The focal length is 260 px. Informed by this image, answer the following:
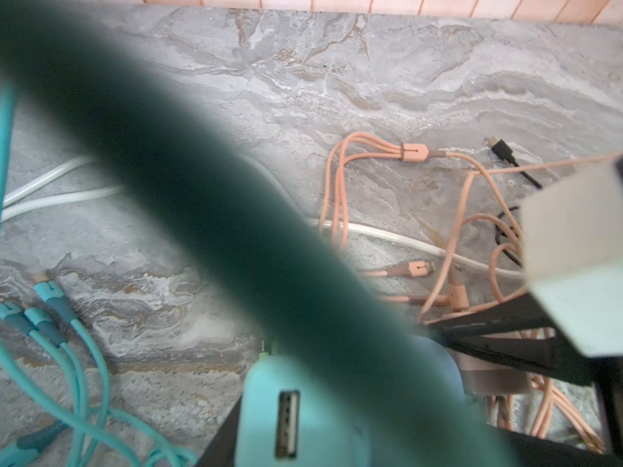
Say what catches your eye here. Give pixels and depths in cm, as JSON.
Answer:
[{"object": "teal plug", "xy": [279, 416], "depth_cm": 6.0}]

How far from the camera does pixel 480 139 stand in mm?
257

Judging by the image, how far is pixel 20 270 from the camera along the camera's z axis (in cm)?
18.8

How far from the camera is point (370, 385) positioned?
0.086m

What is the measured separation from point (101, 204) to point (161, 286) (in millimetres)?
81

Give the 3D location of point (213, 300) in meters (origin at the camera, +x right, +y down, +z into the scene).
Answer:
(-0.067, 0.044, 0.186)

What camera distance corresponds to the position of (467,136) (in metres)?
0.257

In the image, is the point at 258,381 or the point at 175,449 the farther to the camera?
the point at 175,449

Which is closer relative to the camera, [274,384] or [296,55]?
[274,384]

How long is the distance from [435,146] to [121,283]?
0.282 meters

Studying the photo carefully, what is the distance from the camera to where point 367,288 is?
0.194 m

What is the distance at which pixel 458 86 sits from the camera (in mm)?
283

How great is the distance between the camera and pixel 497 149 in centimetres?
24.6

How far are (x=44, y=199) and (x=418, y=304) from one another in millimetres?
288

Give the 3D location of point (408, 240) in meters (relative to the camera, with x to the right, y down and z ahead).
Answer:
(0.078, 0.006, 0.206)

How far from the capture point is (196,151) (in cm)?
23.1

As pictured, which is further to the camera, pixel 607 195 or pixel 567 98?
pixel 567 98
